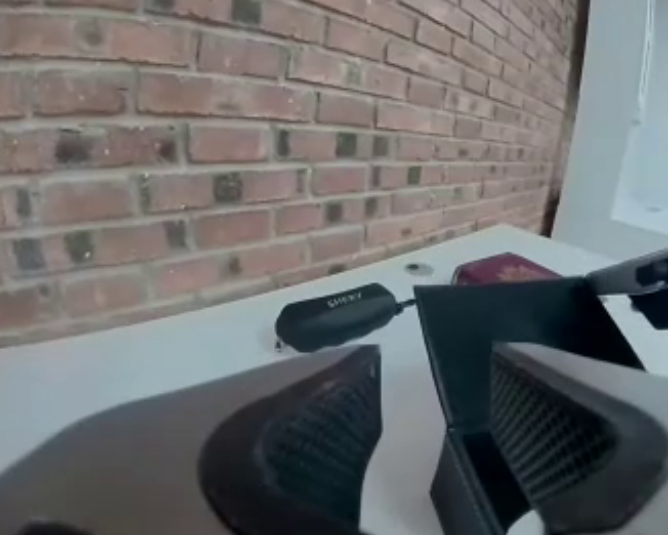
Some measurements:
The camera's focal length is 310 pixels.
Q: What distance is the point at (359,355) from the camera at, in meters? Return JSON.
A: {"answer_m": 0.104}
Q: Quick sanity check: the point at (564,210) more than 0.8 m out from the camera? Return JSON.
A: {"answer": true}
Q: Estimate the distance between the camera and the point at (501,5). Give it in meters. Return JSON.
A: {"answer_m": 0.516}
